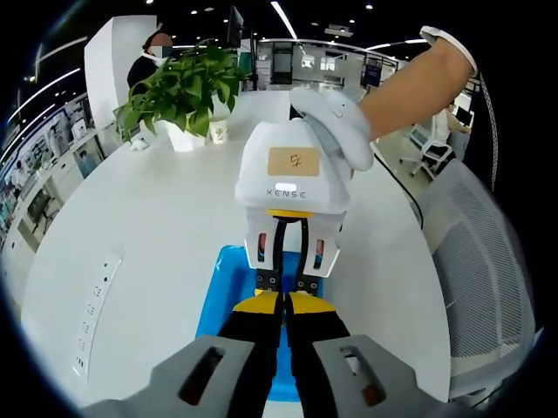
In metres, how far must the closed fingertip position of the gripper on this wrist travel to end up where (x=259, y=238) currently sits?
0.062

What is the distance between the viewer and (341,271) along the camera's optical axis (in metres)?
0.247

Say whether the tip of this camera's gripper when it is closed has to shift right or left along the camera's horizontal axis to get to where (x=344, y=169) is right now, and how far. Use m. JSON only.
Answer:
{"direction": "right", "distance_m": 0.036}

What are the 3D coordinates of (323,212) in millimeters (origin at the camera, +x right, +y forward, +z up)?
(21, 93, -1)

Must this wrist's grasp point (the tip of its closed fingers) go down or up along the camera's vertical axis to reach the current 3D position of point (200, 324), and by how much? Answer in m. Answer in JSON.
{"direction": "down", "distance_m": 0.055}

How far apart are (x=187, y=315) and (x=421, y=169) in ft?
9.013

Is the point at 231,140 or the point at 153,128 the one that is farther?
the point at 231,140

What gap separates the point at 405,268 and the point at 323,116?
0.913 feet

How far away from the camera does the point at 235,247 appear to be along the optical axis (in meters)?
0.211

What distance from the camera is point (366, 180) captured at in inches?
16.05

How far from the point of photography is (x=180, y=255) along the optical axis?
0.255m

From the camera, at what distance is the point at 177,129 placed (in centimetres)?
45.1

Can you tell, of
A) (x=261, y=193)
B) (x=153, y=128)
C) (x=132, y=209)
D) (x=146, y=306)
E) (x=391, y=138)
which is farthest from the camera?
(x=391, y=138)

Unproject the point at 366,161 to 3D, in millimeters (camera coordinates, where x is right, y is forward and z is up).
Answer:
(47, 92, 27)

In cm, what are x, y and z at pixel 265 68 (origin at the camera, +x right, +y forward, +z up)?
(-49.6, 420.8, 415.1)

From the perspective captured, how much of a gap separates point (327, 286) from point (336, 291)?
1.4 cm

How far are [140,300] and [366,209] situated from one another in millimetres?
430

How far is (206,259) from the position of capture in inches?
10.06

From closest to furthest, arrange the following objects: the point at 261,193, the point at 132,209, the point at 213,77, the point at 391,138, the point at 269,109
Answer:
the point at 261,193, the point at 132,209, the point at 213,77, the point at 269,109, the point at 391,138

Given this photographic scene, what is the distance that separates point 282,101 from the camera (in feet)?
3.346

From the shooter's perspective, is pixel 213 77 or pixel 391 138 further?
pixel 391 138

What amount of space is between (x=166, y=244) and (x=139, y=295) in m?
0.104

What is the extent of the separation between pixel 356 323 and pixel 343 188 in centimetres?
19.3

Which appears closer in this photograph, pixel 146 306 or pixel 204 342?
pixel 204 342

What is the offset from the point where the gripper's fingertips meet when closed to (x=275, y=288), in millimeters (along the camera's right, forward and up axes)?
(-9, 42, -14)

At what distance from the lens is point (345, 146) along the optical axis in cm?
9.2

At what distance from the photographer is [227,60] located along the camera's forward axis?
354mm
